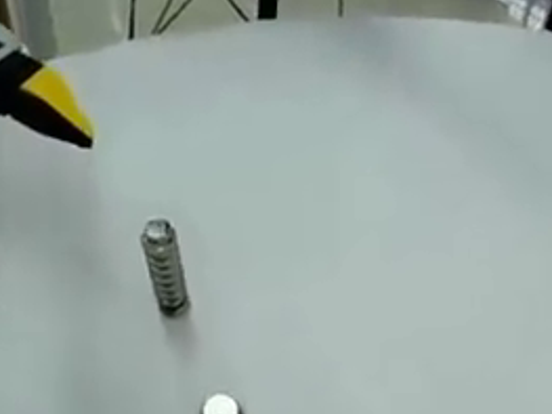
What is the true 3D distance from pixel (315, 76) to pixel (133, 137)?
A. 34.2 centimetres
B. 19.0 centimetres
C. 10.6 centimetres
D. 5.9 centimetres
B.
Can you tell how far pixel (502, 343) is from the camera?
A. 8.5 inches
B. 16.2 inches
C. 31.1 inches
A.
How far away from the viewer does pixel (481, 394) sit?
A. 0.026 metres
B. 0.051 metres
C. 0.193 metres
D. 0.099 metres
C.
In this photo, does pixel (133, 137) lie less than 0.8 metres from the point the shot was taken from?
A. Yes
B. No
A.
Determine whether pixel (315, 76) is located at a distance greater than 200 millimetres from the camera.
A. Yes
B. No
A.
